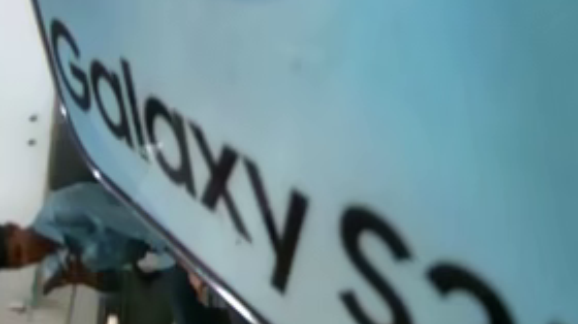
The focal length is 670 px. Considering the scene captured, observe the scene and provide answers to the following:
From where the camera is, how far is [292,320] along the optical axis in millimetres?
45

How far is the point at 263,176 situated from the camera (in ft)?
0.14

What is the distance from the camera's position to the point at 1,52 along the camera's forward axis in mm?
2452

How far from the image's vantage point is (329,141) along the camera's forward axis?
34mm

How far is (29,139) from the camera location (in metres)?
2.64

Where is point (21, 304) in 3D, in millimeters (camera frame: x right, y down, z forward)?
(-1143, 623, 3105)

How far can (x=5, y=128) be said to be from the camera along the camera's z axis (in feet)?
8.54

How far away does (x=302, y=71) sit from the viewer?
0.03m

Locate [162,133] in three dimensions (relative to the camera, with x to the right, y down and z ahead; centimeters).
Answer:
(-0.9, -0.2, 5.2)

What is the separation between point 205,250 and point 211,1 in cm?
2.2

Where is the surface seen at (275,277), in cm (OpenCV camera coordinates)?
(-0.1, 0.8, 4.5)

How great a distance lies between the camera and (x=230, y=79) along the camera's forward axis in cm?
4.1

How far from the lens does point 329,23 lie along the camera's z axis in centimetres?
3.1
